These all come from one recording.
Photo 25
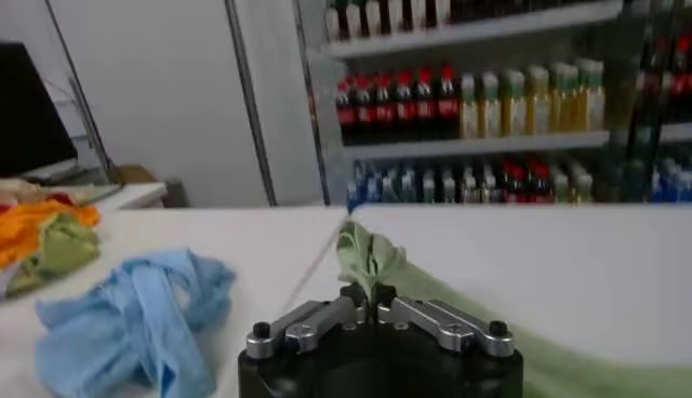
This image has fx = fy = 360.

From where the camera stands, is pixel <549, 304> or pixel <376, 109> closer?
Pixel <549, 304>
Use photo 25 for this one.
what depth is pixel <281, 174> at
7.0 feet
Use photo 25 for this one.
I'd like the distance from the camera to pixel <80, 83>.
7.3 feet
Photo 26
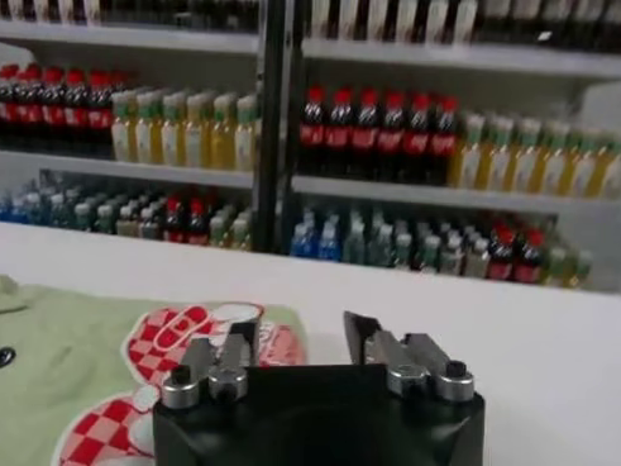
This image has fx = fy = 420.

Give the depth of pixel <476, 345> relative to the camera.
1.1 feet
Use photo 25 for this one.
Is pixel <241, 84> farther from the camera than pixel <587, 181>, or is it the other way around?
Pixel <241, 84>
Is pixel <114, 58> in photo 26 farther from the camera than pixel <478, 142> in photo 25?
Yes
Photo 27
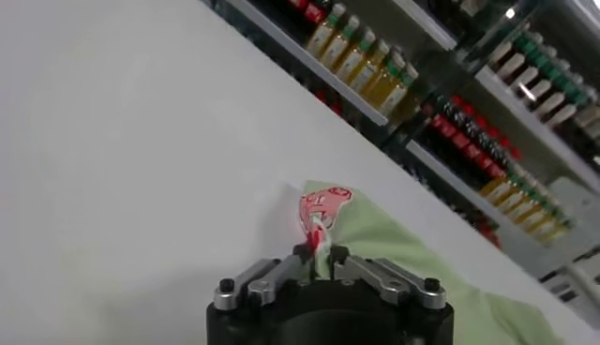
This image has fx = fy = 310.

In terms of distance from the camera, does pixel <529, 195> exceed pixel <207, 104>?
Yes
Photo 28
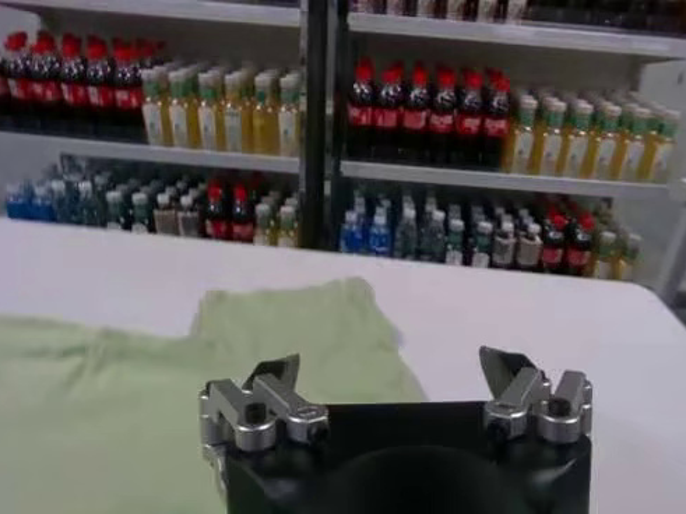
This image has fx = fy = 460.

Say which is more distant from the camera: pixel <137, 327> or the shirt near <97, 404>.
Pixel <137, 327>
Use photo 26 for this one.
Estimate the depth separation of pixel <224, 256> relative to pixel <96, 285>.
0.3 feet
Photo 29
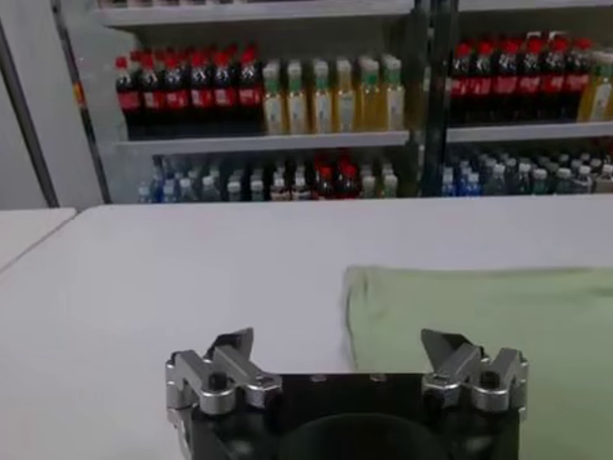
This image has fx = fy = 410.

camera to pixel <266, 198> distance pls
4.5 feet
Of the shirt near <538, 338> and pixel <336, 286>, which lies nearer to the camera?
The shirt near <538, 338>
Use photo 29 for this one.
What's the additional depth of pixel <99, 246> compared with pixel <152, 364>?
0.6 feet
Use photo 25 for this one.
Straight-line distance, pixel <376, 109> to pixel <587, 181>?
2.4 feet
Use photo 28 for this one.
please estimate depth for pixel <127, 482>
0.9 feet
